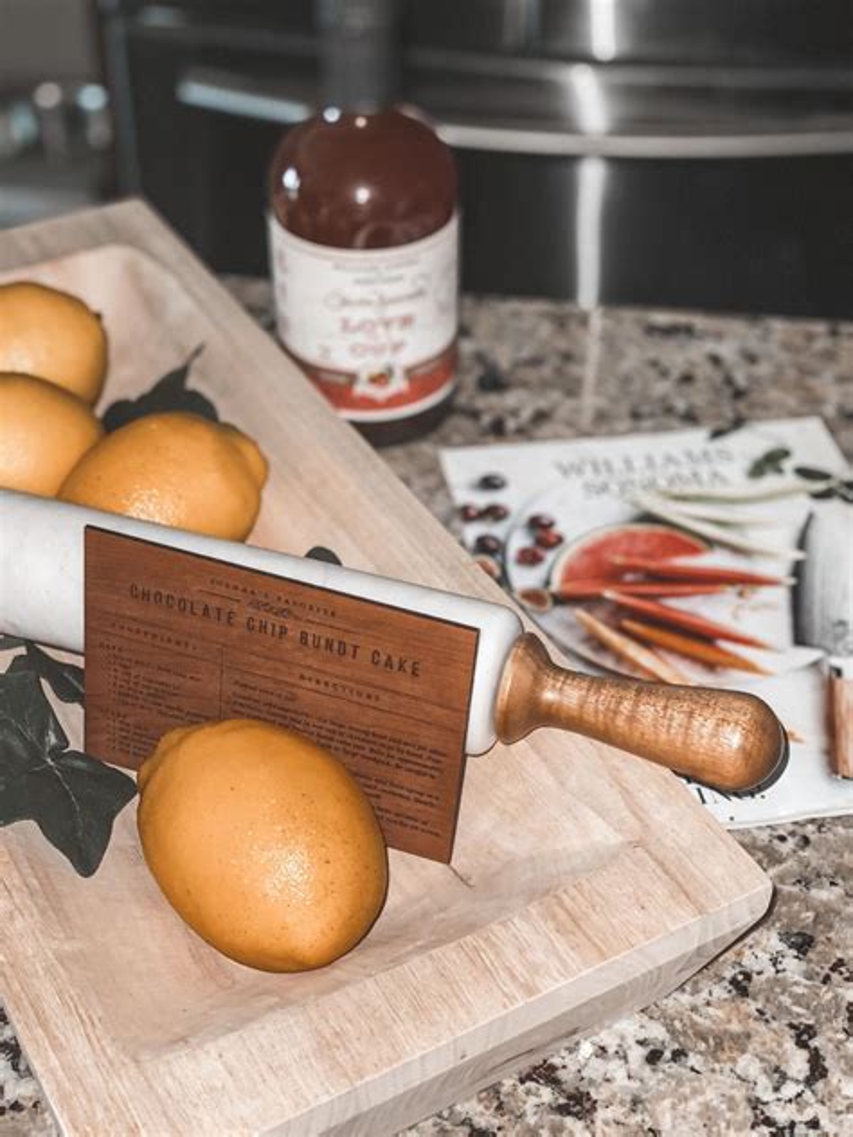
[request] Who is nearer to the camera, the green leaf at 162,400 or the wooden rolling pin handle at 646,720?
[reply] The wooden rolling pin handle
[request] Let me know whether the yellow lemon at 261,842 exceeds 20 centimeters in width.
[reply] Nope
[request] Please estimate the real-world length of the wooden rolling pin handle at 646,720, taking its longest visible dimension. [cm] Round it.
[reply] About 10 centimeters
